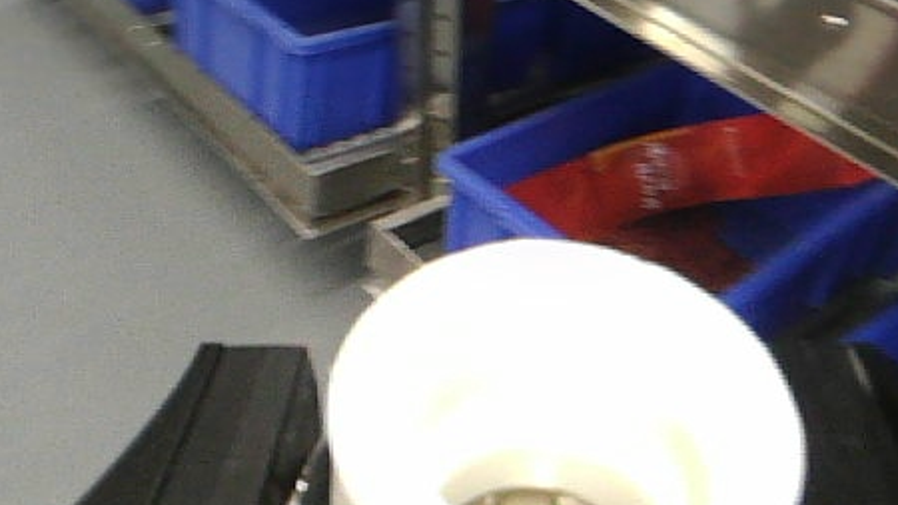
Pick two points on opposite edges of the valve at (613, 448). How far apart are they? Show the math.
Actual size ≈ 4.3 cm
Endpoints: (328, 448), (805, 448)
Apparent size = 805 - 328 = 477 px
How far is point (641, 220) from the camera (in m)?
1.299
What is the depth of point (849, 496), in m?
0.091
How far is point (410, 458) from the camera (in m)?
0.088
